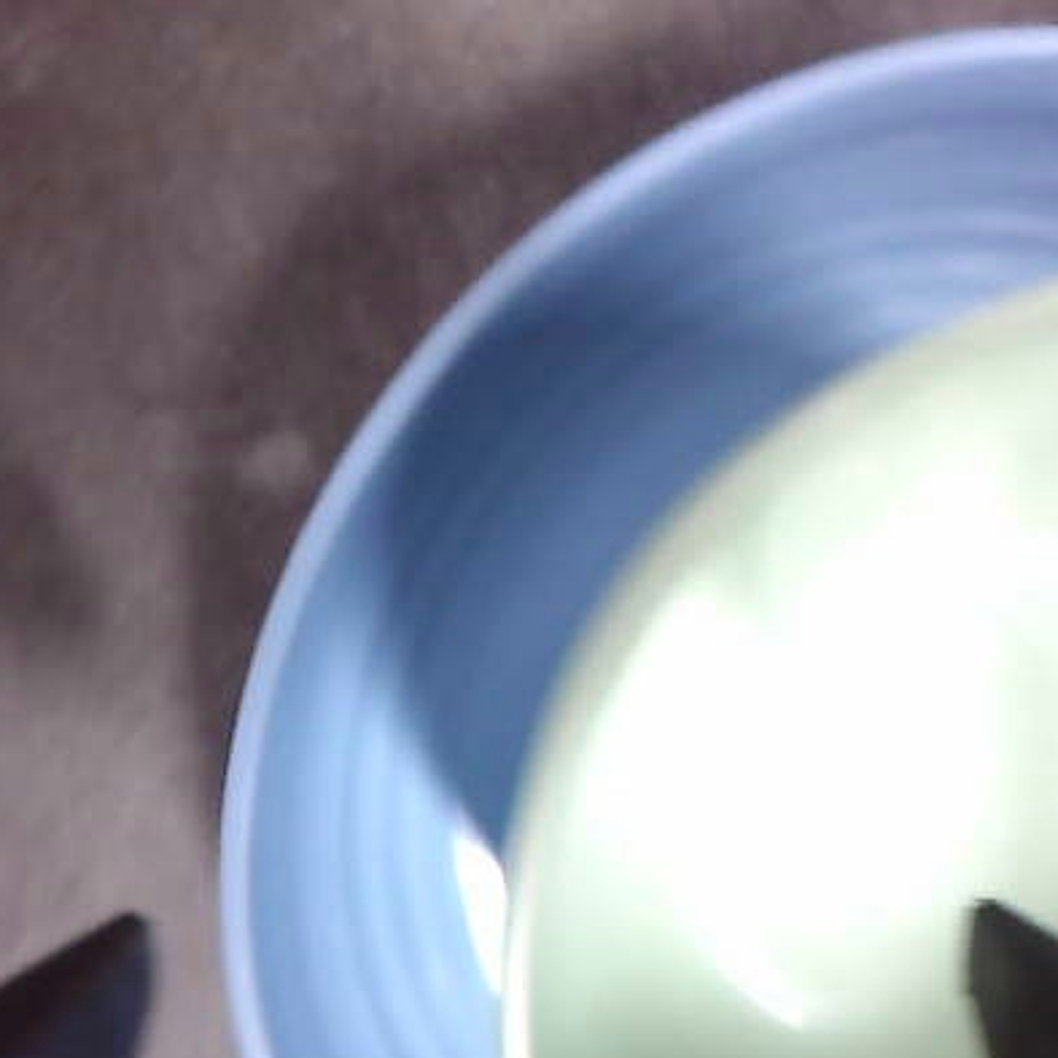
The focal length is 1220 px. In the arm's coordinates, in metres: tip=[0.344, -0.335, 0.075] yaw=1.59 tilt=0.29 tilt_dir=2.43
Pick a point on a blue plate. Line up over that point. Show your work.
Blue plate: at (900, 187)
Going straight down, the gripper lands at: (561, 918)
Error right in the picture ≈ 0.047 m
Error up in the picture ≈ 0.081 m
Picture right, in the arm's axes = (cos(yaw), sin(yaw)) = (cos(1.59), sin(1.59)) = (-0.019, 1.000)
Picture up, in the arm's axes = (-sin(yaw), cos(yaw)) = (-1.000, -0.019)
Move = error right × picture right + error up × picture up = 0.047 × (-0.019, 1.000) + 0.081 × (-1.000, -0.019) = (-0.082, 0.045) m
Target = tip + move = (0.344, -0.335) + (-0.082, 0.045) = (0.262, -0.290) m
Length of the move = √((-0.082)² + 0.045²) = 0.094 m
Lined up already (within 0.02 m)? 0.094 ≥ 0.02, so no
